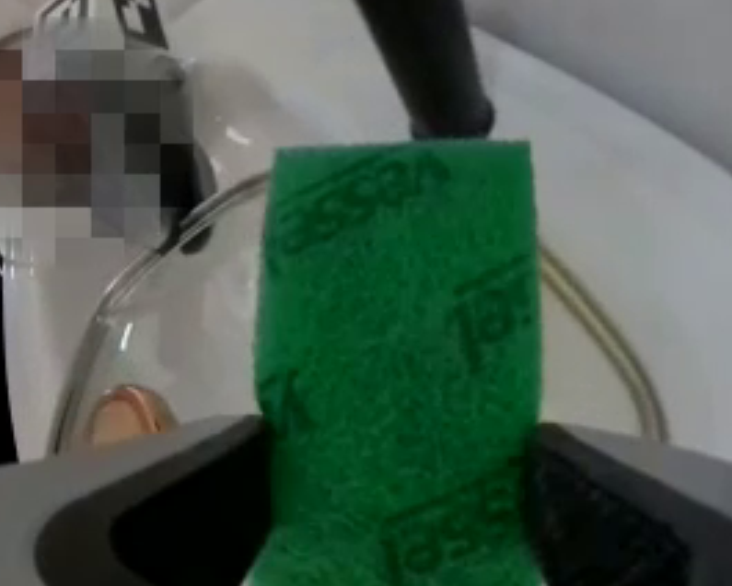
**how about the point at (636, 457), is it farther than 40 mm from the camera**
yes

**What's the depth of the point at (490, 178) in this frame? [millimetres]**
89 mm

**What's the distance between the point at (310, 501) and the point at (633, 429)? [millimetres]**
117 mm

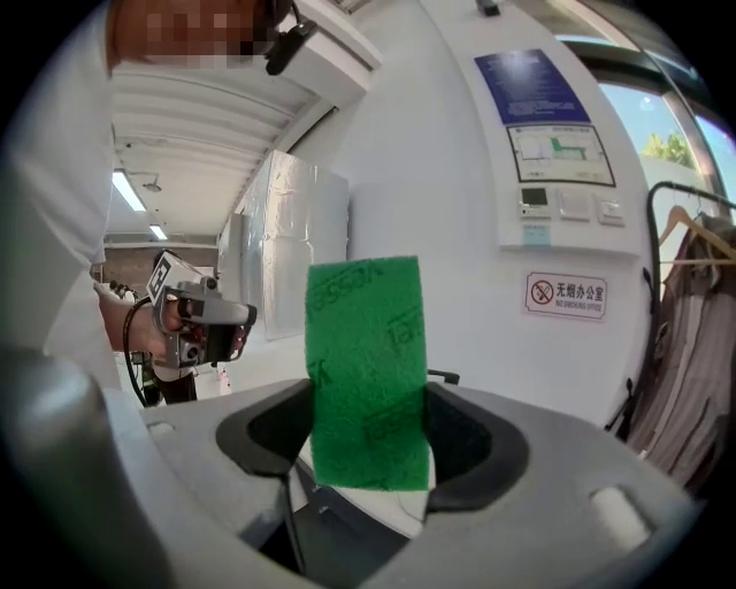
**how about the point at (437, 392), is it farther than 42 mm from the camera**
yes

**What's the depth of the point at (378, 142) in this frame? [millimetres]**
672 mm

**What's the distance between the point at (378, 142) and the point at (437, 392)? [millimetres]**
979 mm

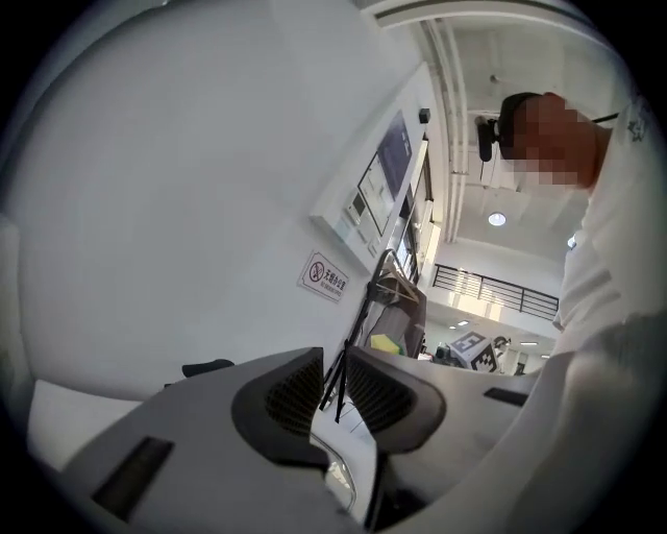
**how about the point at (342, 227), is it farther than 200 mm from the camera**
yes

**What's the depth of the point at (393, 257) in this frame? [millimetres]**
860 mm

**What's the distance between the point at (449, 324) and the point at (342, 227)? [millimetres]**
5446 mm

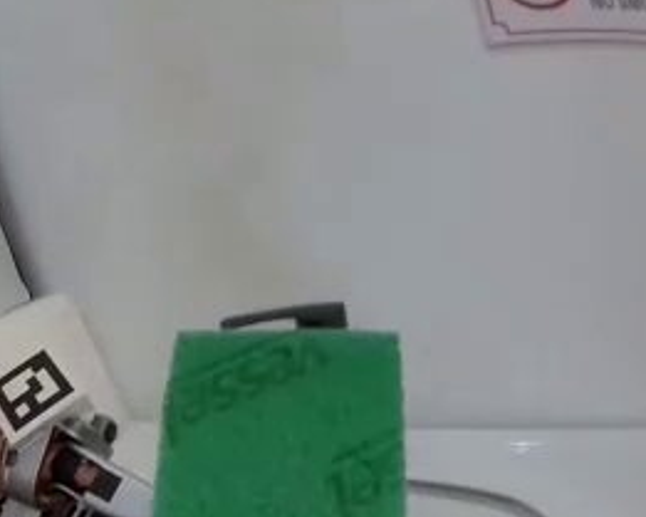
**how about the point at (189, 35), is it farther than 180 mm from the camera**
yes

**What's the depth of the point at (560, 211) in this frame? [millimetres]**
312 mm

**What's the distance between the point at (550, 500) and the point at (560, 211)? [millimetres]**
247 mm

